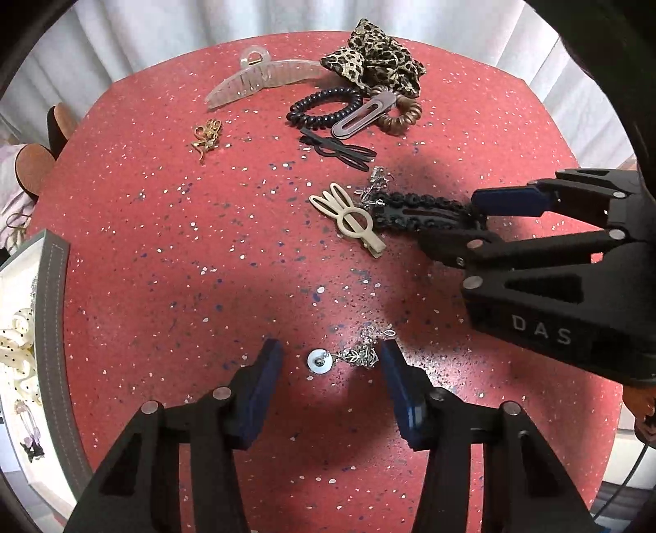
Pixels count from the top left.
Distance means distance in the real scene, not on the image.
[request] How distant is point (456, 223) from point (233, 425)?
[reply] 0.157 metres
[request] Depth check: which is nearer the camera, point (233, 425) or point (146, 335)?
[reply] point (233, 425)
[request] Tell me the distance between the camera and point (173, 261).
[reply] 0.138 metres
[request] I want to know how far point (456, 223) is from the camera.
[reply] 0.144 metres
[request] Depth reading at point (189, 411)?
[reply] 0.063 metres
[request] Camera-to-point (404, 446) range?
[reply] 0.116 metres
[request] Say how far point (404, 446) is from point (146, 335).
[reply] 0.167 metres
